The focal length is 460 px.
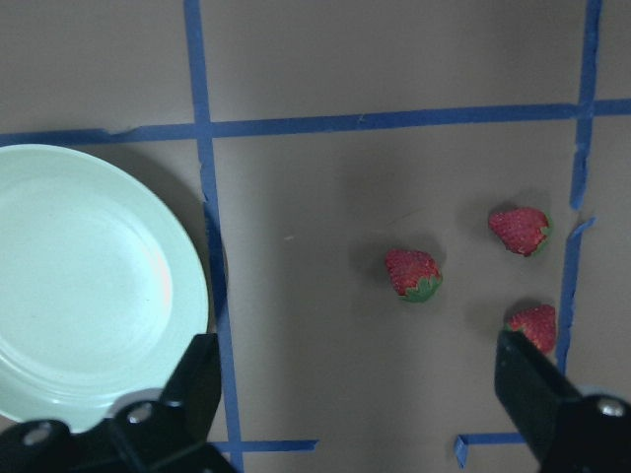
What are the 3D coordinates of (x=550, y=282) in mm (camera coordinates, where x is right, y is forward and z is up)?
(154, 313, -32)

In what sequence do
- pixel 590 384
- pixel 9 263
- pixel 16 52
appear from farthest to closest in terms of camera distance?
pixel 590 384
pixel 9 263
pixel 16 52

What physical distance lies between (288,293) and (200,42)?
0.168 meters

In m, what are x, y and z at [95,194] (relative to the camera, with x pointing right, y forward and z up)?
(-0.144, 0.290, 0.025)

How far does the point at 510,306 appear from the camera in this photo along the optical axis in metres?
0.317

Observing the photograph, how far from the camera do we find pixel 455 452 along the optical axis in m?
0.346

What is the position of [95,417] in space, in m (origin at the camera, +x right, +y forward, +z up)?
(-0.160, 0.323, -0.128)

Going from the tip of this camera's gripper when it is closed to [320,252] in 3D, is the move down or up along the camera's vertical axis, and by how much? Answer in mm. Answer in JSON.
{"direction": "up", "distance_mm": 27}

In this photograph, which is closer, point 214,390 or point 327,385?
point 214,390

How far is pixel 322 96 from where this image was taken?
284mm

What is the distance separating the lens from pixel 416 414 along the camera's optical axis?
0.340 meters

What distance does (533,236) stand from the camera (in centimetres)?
27.4

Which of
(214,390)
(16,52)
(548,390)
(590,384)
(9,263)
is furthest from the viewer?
(590,384)

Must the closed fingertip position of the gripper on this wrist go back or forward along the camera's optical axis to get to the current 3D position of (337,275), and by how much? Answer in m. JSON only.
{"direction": "forward", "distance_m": 0.154}

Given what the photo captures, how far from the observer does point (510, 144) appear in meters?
0.290

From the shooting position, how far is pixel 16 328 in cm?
31.8

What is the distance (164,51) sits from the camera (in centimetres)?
27.9

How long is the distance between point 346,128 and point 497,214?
0.363 ft

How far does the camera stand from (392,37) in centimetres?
27.5

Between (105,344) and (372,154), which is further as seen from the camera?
(105,344)

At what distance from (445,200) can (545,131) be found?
74 millimetres

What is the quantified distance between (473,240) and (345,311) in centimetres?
9.9

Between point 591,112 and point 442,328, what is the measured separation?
0.168m

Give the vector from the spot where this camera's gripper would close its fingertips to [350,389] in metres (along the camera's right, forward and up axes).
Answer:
(0.008, 0.176, -0.074)

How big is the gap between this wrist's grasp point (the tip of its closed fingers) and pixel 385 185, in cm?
15.8

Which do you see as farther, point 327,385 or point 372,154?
point 327,385

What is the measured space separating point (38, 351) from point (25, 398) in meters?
0.035
